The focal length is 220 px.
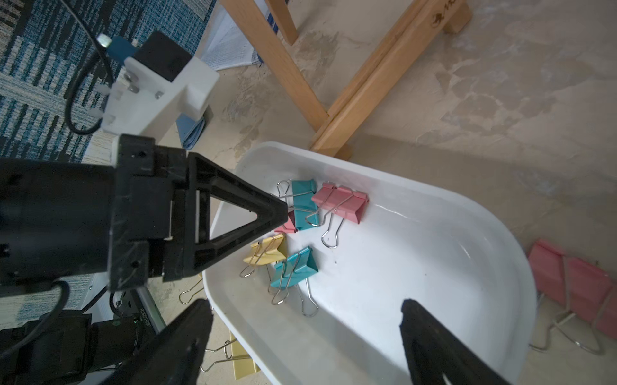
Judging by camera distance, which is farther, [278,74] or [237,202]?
[278,74]

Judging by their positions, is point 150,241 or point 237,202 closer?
point 150,241

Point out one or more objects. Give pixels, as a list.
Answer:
- pink clip (574, 286)

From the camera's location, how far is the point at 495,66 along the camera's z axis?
184 mm

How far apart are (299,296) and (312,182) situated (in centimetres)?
11.8

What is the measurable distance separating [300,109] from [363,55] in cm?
12.6

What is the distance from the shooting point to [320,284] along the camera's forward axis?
0.225m

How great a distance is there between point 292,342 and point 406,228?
0.464 feet

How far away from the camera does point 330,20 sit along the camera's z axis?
304 mm

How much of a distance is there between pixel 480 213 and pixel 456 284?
7.8 cm

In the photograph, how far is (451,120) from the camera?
0.194 m

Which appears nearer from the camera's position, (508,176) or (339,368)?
(508,176)

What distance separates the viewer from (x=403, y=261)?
0.189m

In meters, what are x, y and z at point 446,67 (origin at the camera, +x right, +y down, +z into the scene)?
(0.135, -0.109, 0.206)

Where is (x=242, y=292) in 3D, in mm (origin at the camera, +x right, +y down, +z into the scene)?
(-69, 105, 239)

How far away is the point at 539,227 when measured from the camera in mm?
150

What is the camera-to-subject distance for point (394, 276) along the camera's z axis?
0.625 feet

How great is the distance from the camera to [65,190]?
0.324ft
